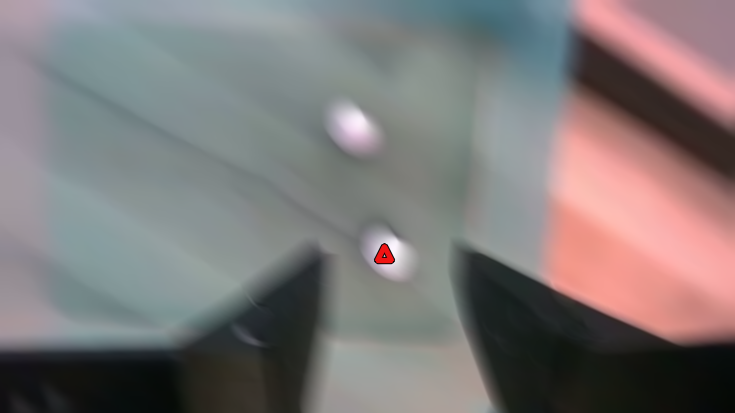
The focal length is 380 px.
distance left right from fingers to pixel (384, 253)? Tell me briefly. 0.002 m left, more or less.
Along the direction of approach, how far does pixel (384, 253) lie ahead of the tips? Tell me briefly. It's 0.056 m.
